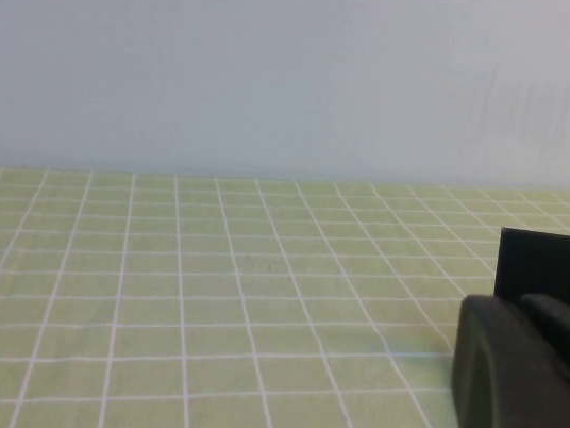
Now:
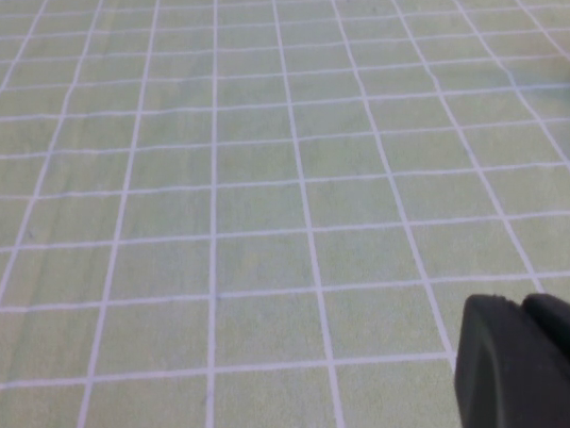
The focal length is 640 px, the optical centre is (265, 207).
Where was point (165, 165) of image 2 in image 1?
[51, 420]
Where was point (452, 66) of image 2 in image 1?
[335, 328]
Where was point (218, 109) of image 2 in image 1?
[113, 359]
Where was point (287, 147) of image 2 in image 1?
[177, 405]
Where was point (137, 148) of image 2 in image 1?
[25, 399]
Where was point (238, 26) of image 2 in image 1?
[143, 274]
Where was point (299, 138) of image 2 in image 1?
[189, 396]
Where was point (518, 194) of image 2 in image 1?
out of view
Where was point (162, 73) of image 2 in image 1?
[62, 319]
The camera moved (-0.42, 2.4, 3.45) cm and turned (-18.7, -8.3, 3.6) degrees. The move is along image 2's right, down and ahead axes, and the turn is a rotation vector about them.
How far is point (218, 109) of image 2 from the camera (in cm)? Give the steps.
Same point in image 1: (113, 359)
Lens distortion: small
Corrected for the turn = (113, 359) rotated by (18.7, 8.3, -3.6) degrees = (214, 152)
Parallax in y = 152 - 109 = 43 px
Pixels from centre = 152 - 207 = -55 px
Depth = (focal length * move down - pixels from centre * move ahead) / parallax = (640 * 2.4 - (-55) * 3.45) / 43 = (1536 - (-189.75)) / 43 = 1725.75 / 43 = 40.1 cm
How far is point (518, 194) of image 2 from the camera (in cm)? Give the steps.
Same point in image 1: out of view, so can't triangulate
Depth ≈ 34.0 cm
